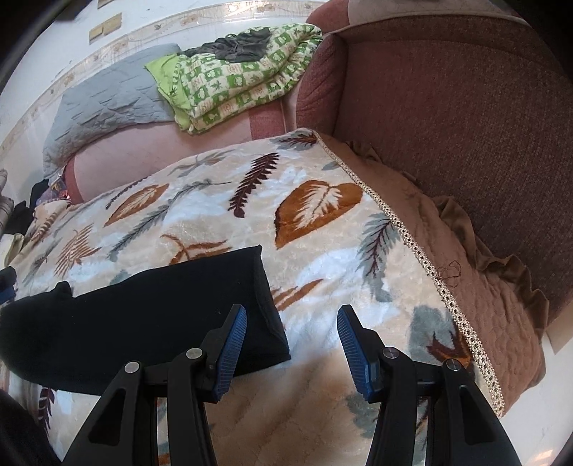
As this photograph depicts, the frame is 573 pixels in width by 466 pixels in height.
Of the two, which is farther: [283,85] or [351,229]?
[283,85]

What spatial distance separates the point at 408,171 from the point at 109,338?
51.1 cm

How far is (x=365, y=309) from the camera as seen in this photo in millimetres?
174

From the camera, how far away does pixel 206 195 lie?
0.326 metres

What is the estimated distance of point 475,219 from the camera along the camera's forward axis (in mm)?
228

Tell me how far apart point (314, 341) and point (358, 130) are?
1.730 ft

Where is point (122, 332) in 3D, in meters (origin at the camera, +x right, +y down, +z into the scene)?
(-0.158, 0.075, 0.157)

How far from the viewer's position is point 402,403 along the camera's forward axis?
0.161ft

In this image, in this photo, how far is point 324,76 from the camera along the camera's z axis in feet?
1.561

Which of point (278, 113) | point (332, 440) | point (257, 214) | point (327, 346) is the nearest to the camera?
point (332, 440)

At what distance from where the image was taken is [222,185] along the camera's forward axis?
364mm

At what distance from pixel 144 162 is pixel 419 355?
731 millimetres

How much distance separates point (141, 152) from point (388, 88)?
66.3cm

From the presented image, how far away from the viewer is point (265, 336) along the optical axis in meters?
0.145

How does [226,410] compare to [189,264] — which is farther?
[189,264]

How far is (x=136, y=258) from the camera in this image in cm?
25.3

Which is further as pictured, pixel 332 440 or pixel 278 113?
pixel 278 113

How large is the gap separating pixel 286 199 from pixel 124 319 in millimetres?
264

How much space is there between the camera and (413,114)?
11.86 inches

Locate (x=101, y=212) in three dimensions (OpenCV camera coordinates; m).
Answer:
(-0.430, -0.095, 0.369)

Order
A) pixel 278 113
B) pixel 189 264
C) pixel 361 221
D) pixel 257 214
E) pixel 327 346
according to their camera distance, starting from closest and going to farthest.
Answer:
pixel 327 346 → pixel 189 264 → pixel 361 221 → pixel 257 214 → pixel 278 113

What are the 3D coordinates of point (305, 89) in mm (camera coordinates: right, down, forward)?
(49, -466, 501)

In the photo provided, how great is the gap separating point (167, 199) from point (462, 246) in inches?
18.75
